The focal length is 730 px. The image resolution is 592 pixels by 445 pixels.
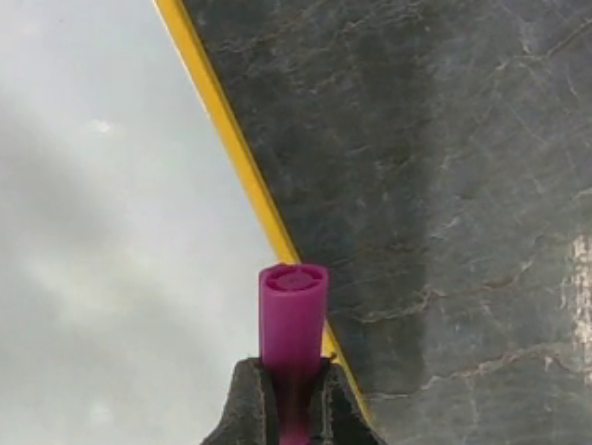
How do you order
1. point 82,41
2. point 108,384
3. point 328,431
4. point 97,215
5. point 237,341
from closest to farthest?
point 328,431 → point 82,41 → point 97,215 → point 237,341 → point 108,384

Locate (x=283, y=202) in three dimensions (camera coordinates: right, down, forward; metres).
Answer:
(-0.006, -0.010, 0.366)

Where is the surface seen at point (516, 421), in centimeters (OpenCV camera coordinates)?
(10.5, 9.5, 33.8)

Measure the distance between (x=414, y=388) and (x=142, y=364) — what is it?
0.436ft

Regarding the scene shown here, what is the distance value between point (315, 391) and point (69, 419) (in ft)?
0.776

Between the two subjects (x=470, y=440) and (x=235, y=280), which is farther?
(x=470, y=440)

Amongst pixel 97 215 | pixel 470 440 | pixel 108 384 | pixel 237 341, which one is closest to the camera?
pixel 97 215

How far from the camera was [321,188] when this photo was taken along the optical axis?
1.184 ft

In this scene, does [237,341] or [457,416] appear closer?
[237,341]

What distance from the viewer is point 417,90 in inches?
13.60

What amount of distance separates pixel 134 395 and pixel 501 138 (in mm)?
203

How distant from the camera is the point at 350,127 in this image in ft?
1.167

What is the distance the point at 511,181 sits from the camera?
335 millimetres

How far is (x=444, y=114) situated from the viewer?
0.343 metres

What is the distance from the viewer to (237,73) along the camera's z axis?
371 millimetres

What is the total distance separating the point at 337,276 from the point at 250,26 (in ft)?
0.426

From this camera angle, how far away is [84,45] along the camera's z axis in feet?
0.732

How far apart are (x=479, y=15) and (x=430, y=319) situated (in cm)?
14.1

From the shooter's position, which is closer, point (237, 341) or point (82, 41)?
point (82, 41)

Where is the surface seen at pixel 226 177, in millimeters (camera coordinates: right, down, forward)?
(-23, -14, 245)

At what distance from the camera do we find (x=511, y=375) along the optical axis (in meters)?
0.338

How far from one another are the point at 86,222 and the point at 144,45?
0.246ft

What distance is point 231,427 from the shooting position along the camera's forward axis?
113 mm
